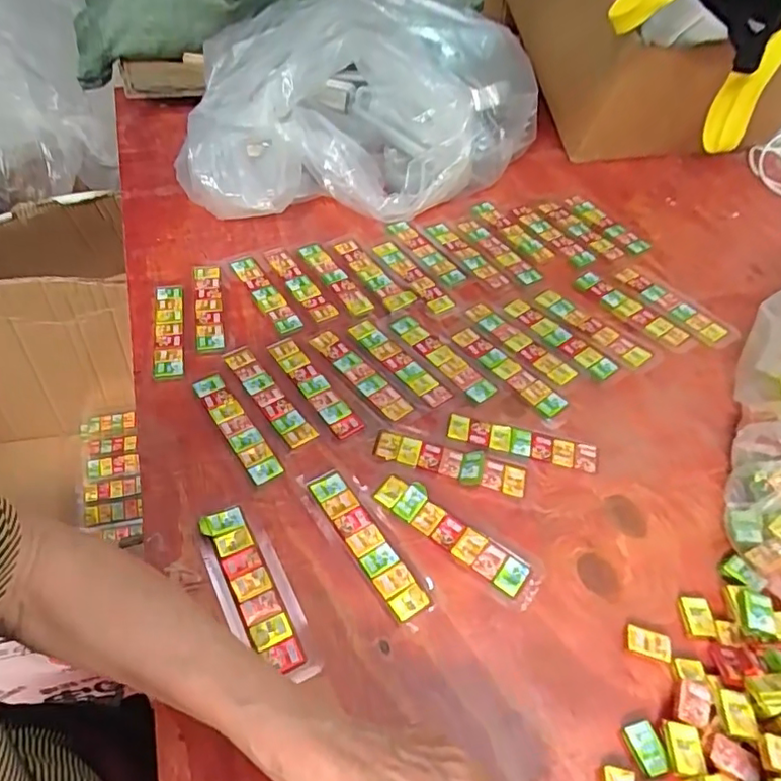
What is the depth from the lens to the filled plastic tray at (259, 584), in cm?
39.0
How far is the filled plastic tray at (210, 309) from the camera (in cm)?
56.7
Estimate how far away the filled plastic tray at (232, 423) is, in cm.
47.5
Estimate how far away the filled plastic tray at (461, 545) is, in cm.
41.8
